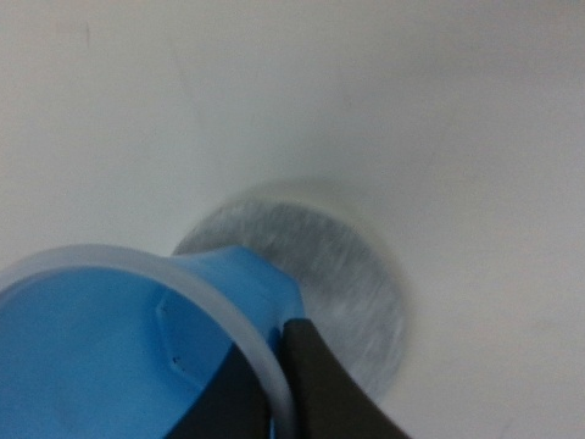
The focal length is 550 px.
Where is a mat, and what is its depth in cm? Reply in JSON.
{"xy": [343, 268], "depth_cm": 19.1}
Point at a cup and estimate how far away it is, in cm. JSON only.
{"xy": [100, 355], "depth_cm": 17.3}
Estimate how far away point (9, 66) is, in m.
0.227
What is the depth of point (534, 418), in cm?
17.9
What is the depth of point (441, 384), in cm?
18.6
